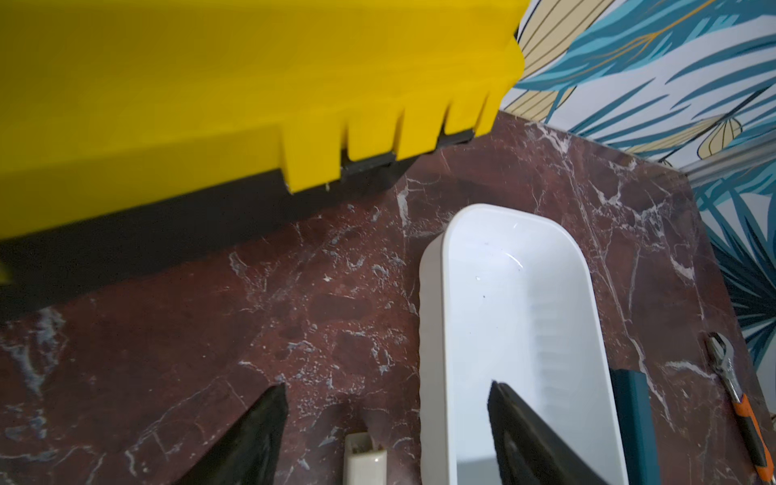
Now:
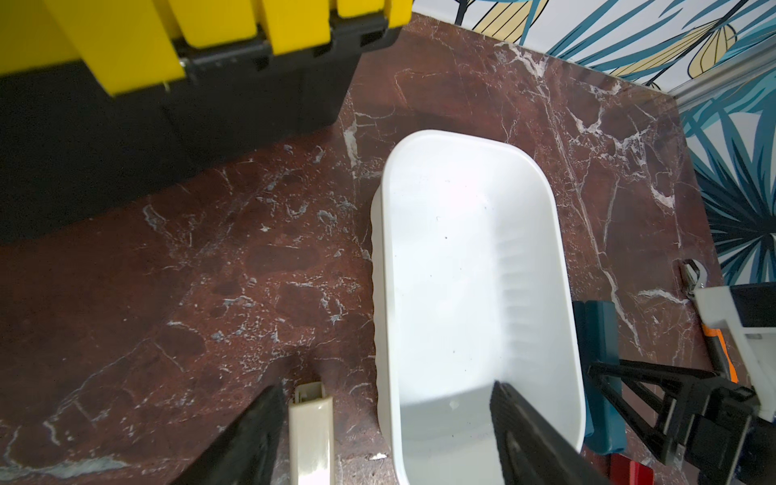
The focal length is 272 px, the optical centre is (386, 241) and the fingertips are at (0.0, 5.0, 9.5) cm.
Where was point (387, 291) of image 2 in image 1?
[445, 346]
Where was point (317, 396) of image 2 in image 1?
[369, 448]
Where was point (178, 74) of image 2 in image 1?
[335, 177]
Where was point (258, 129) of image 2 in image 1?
[337, 195]
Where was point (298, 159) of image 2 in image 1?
[359, 217]
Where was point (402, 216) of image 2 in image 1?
[456, 278]
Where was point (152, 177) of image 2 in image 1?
[246, 231]
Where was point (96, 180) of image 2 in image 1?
[211, 234]
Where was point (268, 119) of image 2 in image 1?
[348, 187]
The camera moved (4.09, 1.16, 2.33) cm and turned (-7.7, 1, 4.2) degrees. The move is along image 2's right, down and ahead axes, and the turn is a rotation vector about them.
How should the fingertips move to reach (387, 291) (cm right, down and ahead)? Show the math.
Same point in image 1: (445, 346)
Lens distortion: small
Without the rotation = (445, 346) rotated by (7.7, -1, -4.2) degrees = (444, 301)
Disparity in x = 444 - 387 = 57 px
Pixels from centre = 444 - 386 = 58 px
Depth = (focal length * move right - pixels from centre * move ahead) / disparity = (272 * 4.09 - 58 * 2.33) / 57 = (1112.48 - 135.14) / 57 = 977.34 / 57 = 17.1 cm
Right of the camera ~ 0.1 cm
Down from the camera ~ 2.9 cm
From the fingertips = (right, down, depth) - fingertips = (0.1, 2.9, 17.1) - (0.0, 5.0, 9.5) = (0.1, -2.1, 7.6) cm
Between the fingers? no
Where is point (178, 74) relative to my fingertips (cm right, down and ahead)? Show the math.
Same point in image 1: (335, 177)
Lens distortion: small
Without the rotation = (335, 177) rotated by (7.7, -1, -4.2) degrees = (322, 141)
Disparity in x = 322 - 178 = 144 px
Pixels from centre = 322 - 386 = -64 px
Depth = (focal length * move right - pixels from centre * move ahead) / disparity = (272 * 4.09 - (-64) * 2.33) / 144 = (1112.48 - (-149.12)) / 144 = 1261.6 / 144 = 8.8 cm
Right of the camera ~ -6.7 cm
Down from the camera ~ -5.1 cm
From the fingertips = (right, down, depth) - fingertips = (-6.7, -5.1, 8.8) - (0.0, 5.0, 9.5) = (-6.7, -10.1, -0.7) cm
Between the fingers? no
